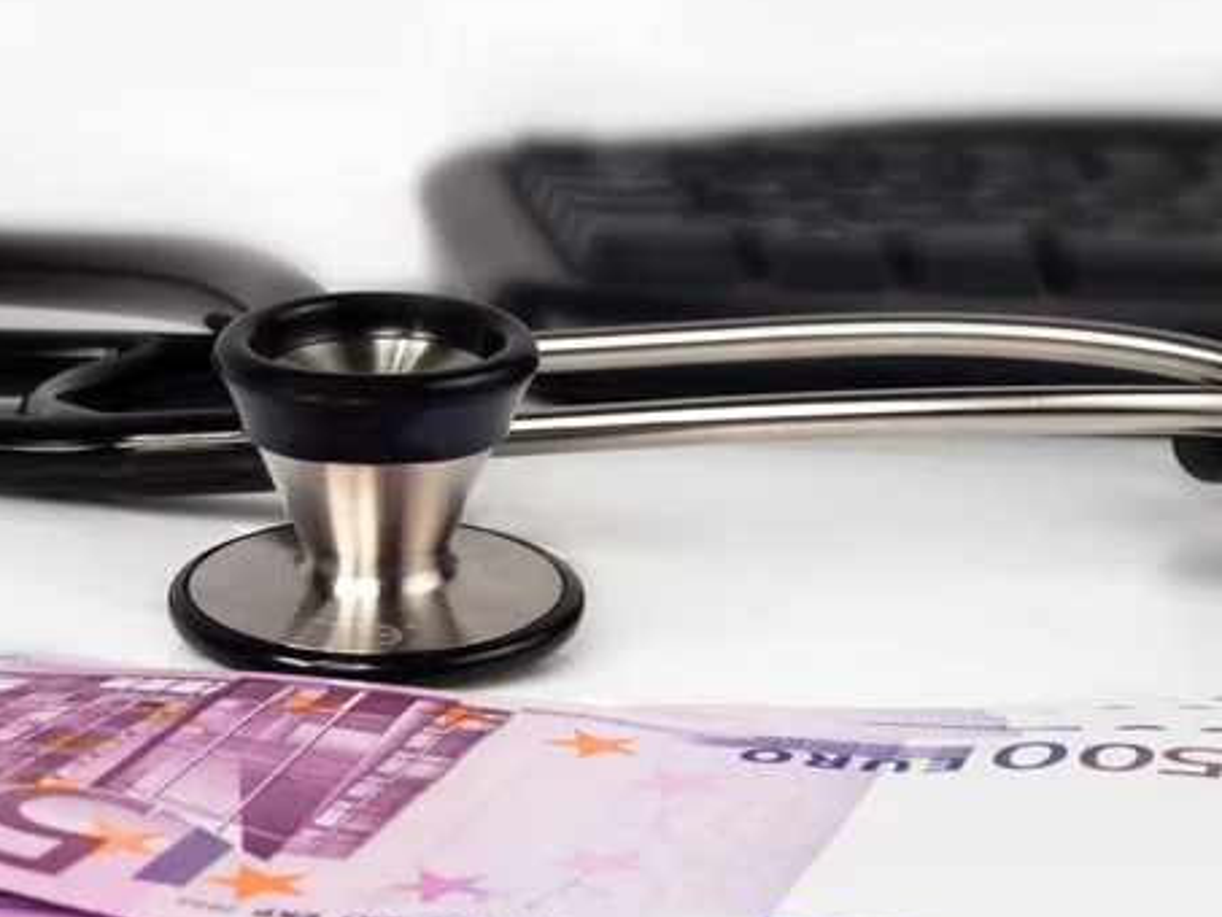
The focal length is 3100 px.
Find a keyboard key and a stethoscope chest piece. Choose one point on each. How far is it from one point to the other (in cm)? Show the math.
Keyboard key: pixel (656, 249), depth ≈ 38.9 cm
Stethoscope chest piece: pixel (376, 500), depth ≈ 33.3 cm
Gap across the image ≈ 4.7 cm
Depth gap = 38.9 - 33.3 = 5.6 cm
Total distance = √(gap across the image² + depth gap²) = √(4.7² + 5.6²) = 7.3 cm
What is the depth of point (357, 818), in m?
0.289
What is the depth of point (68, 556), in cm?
36.1
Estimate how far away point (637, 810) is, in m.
0.291
